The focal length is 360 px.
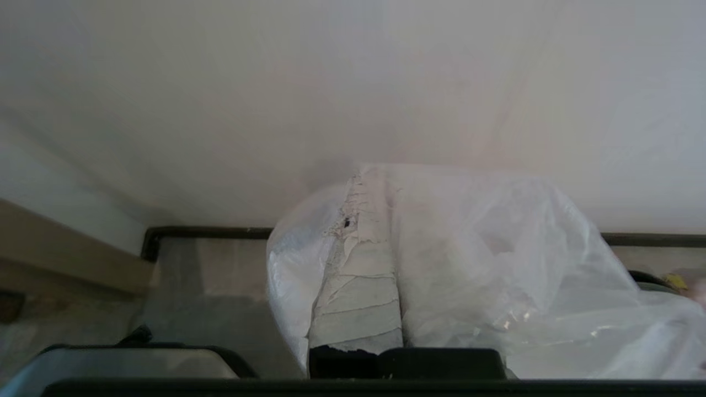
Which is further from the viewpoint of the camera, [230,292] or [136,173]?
[230,292]

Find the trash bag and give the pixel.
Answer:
(496,265)

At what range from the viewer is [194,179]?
1.873 ft

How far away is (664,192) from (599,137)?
237 millimetres

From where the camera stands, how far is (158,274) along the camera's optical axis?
0.77 m

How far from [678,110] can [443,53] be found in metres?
0.28

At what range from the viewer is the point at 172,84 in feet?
1.23

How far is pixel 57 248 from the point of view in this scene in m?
0.55

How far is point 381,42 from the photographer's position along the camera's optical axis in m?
0.32

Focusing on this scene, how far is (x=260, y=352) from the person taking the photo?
0.69 m

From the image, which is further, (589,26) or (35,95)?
(35,95)

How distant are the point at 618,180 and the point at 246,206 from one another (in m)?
0.61

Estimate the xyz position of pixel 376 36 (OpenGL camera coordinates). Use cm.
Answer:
(2.1, 14.3, -31.1)

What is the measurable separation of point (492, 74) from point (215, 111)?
0.995 ft

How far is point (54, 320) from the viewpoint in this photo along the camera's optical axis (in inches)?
29.33

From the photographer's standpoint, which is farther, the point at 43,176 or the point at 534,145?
the point at 43,176

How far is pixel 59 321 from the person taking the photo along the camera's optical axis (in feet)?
2.45

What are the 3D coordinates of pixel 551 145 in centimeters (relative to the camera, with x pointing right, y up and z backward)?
(25.1, 7.0, -44.8)
